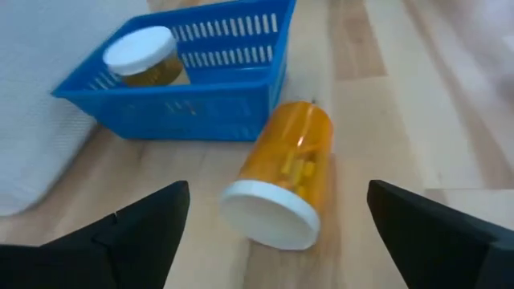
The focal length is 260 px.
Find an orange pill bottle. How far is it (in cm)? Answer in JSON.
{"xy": [271, 201], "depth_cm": 10.5}
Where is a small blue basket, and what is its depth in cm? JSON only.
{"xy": [230, 33], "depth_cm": 22.6}
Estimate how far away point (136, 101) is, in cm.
16.6
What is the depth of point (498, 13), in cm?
24.1
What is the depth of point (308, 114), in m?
0.14
